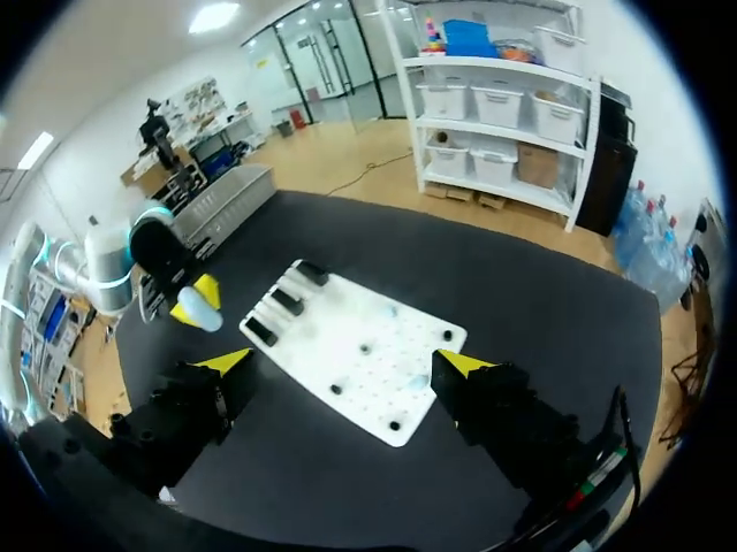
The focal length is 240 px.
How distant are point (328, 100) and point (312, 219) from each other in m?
3.877

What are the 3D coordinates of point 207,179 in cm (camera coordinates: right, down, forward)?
(-219.1, -133.0, 302.0)

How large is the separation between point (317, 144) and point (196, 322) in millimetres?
3299

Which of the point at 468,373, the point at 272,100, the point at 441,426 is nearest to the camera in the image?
the point at 468,373

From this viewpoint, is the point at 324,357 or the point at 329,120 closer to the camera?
the point at 324,357

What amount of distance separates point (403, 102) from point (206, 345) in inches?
144.24

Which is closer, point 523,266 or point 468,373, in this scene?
point 468,373

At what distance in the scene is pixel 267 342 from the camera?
0.308m

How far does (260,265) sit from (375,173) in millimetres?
1879

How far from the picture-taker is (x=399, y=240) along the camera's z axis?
399 mm

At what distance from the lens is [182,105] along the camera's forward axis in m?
2.517

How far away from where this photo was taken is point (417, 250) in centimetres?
37.5

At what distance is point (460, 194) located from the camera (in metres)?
1.539

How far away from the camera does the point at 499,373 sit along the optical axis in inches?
2.70

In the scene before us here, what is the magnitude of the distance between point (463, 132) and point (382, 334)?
1555mm

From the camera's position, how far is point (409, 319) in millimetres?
297

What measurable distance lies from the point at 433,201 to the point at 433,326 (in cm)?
152.6

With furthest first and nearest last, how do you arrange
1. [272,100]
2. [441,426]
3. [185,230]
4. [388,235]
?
[272,100] > [185,230] > [388,235] > [441,426]

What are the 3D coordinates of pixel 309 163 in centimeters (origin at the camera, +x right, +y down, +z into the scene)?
(-51.0, -120.2, 259.2)

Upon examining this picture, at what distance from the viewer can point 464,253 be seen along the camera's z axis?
34.5 centimetres

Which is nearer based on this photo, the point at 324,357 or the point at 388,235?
the point at 324,357

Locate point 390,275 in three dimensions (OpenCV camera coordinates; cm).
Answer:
(5.5, 1.1, 35.7)

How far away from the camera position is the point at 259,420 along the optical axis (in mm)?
256
